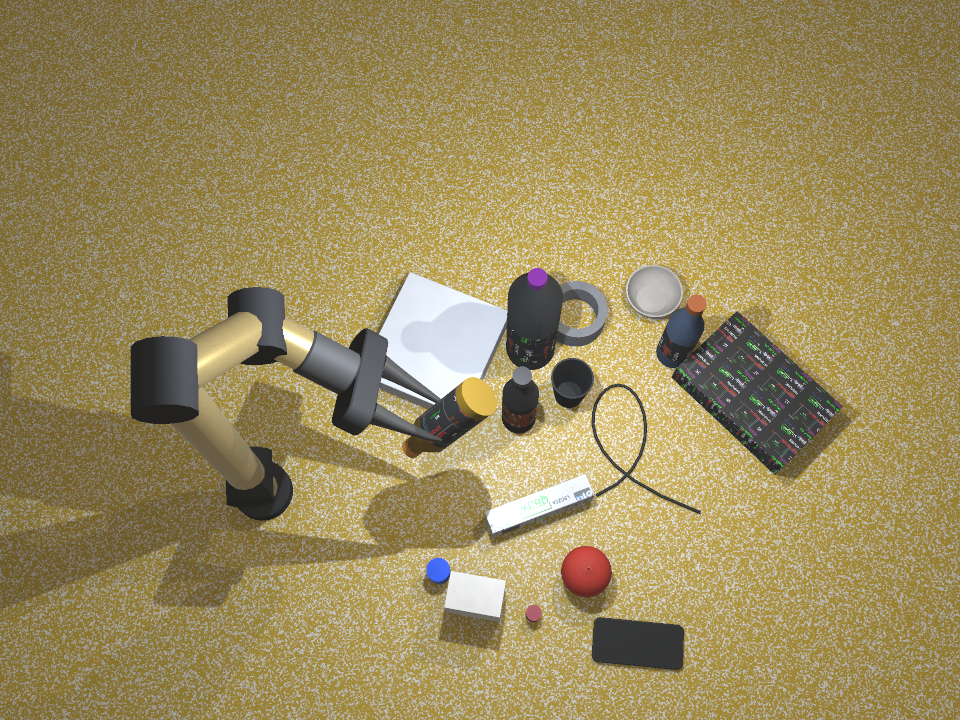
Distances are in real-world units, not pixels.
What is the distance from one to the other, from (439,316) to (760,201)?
65.2cm

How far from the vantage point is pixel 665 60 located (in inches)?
80.59

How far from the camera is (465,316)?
1.82 meters

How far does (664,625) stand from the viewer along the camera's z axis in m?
1.68

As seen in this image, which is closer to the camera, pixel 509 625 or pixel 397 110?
pixel 509 625

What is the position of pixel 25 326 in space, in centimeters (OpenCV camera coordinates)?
(-82.9, -6.1, 187.5)

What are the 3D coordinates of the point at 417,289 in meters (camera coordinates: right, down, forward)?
(-0.112, -0.126, 1.842)

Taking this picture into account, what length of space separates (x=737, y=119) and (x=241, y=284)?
3.289 ft

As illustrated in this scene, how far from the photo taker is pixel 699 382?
1.77m

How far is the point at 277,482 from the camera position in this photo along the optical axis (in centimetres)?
173.8

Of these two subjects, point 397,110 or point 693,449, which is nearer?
point 693,449

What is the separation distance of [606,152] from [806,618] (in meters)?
0.92

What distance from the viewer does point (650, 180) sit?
6.426ft

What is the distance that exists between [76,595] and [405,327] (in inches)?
28.02

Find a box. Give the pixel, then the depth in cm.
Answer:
(539,505), 171.2 cm

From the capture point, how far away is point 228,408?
1.82 metres

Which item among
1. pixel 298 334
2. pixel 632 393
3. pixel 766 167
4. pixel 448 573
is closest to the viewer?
pixel 298 334

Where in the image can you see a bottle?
(452, 416)

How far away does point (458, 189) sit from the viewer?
1957 mm
